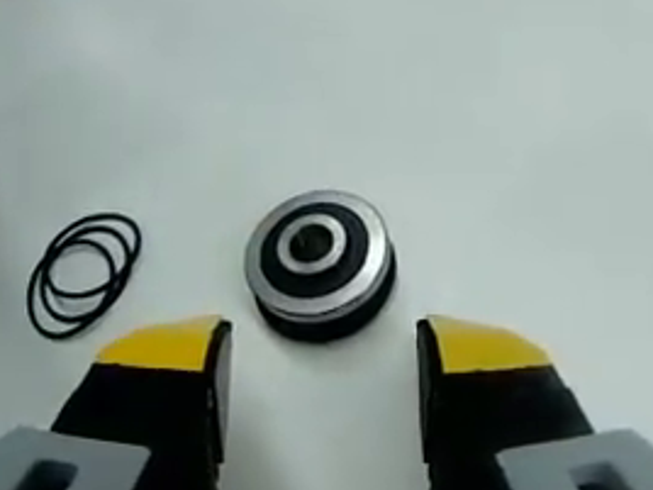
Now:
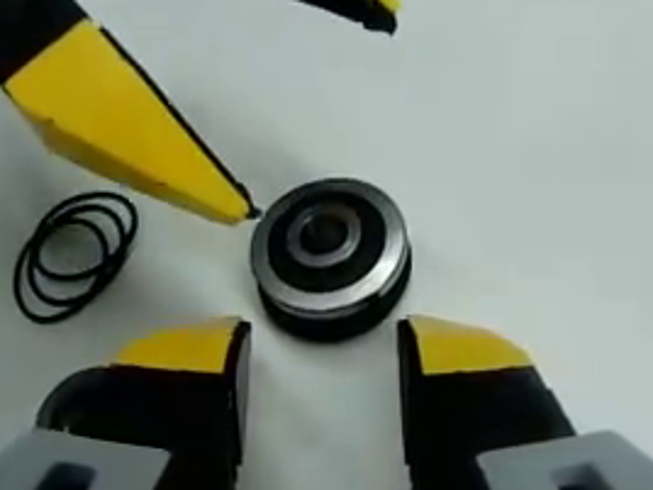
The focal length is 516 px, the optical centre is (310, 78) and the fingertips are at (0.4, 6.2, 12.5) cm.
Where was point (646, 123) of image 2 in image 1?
[627, 120]
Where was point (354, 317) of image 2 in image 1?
[343, 320]
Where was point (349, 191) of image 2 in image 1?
[334, 202]
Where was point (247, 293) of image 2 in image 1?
[243, 300]
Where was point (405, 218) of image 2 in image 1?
[386, 225]
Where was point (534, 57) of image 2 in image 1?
[515, 58]
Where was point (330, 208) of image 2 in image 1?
[317, 218]
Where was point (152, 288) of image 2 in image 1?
[156, 301]
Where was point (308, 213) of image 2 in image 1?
[297, 223]
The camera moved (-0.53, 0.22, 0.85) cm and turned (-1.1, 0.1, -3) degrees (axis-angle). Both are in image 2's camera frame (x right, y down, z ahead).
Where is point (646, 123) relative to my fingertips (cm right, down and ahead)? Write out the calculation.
Match in image 1: (627, 120)
Lens distortion: too large to triangulate
Depth ≈ 14.8 cm
Right of the camera ≈ 11.4 cm
Down from the camera ≈ 1.5 cm
Offset = (right, down, depth) - fingertips = (11.4, 1.5, 14.8) - (0.4, 6.2, 12.5) = (11.0, -4.7, 2.3) cm
Between the fingers? no
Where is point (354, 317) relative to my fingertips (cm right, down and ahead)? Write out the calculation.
Match in image 1: (343, 320)
Lens distortion: too large to triangulate
Depth ≈ 11.6 cm
Right of the camera ≈ 1.1 cm
Down from the camera ≈ 5.8 cm
Offset = (right, down, depth) - fingertips = (1.1, 5.8, 11.6) - (0.4, 6.2, 12.5) = (0.7, -0.4, -0.9) cm
Between the fingers? yes
